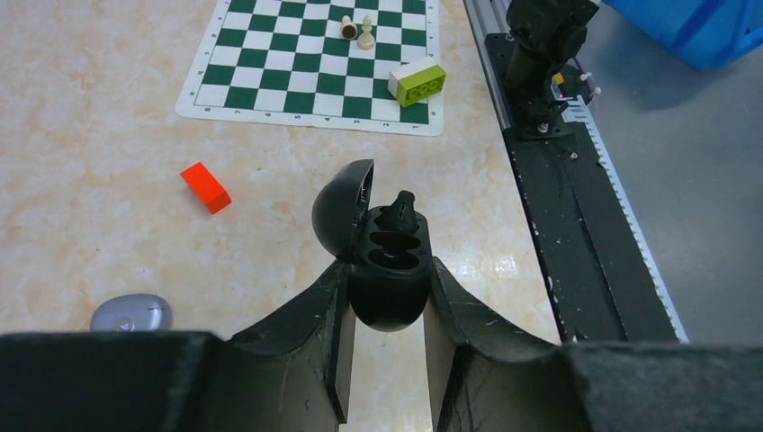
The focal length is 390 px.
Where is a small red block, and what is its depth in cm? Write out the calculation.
Position in the image: (197, 175)
Edges: (190, 167), (223, 207)
Span in pixels = √((223 - 190)² + (207 - 167)²) = 52 px
Physical span ≈ 5.5 cm
Distance = focal length · physical span / span in pixels = 390 · 5.5 / 52 = 41.2 cm
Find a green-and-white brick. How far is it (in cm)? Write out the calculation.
Position in the image: (417, 78)
Edges: (390, 92), (442, 69)
Span in pixels = √((442 - 390)² + (92 - 69)²) = 57 px
Physical span ≈ 7.3 cm
Distance = focal length · physical span / span in pixels = 390 · 7.3 / 57 = 49.9 cm
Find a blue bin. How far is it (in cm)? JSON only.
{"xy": [708, 31], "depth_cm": 54.2}
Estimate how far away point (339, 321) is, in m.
0.092
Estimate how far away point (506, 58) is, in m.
0.559
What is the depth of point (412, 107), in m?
0.512
